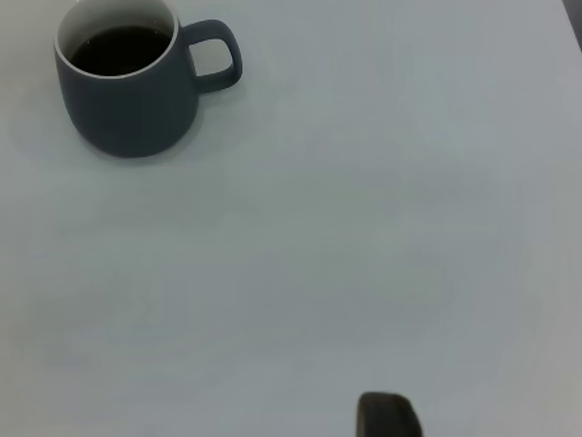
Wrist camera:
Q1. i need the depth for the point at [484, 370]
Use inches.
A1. 19.1 inches

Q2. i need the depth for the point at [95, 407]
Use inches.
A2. 18.1 inches

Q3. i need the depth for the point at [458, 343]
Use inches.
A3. 19.4 inches

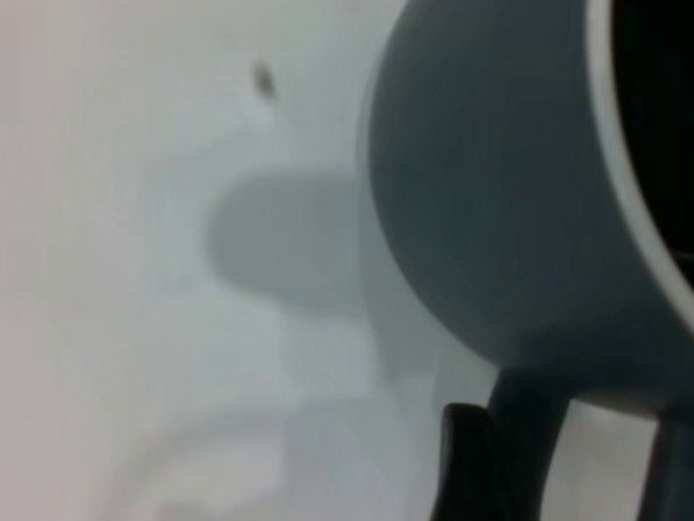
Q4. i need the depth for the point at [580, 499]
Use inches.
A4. 7.0 inches

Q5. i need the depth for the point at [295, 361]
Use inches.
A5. 6.5 inches

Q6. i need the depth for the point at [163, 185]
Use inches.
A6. 6.3 inches

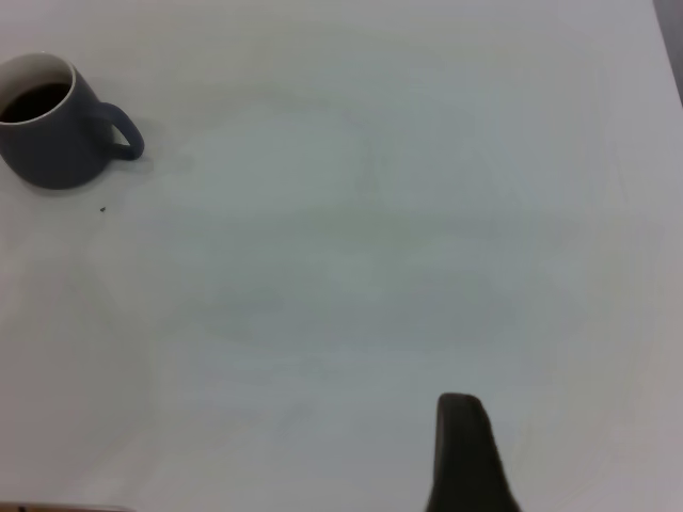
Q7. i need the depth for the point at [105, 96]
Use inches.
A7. 23.5 inches

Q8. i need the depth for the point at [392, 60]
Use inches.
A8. 24.3 inches

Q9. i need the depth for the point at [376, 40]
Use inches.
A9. 24.9 inches

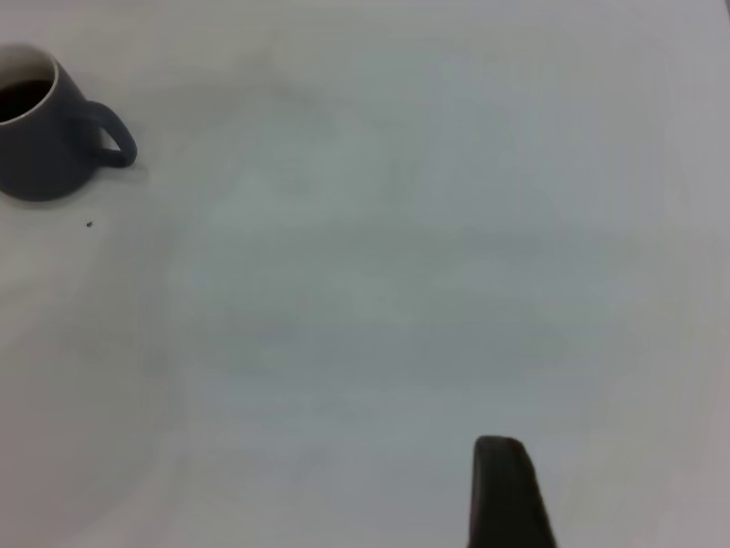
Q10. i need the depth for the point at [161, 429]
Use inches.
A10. 18.5 inches

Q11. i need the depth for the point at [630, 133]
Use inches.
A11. 22.9 inches

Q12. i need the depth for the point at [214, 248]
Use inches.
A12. 20.9 inches

